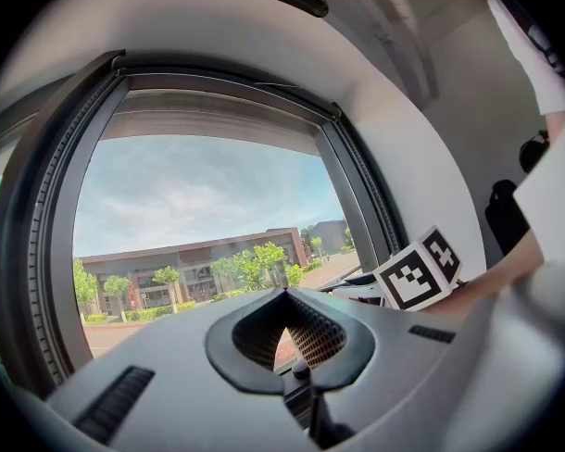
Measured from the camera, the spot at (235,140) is 0.425 metres away.
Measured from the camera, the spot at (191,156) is 0.348 metres away.
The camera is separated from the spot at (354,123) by 0.476 metres.
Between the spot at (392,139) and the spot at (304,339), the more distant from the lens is the spot at (392,139).
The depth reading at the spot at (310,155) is 0.579 metres.
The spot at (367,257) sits 0.503 metres from the camera.
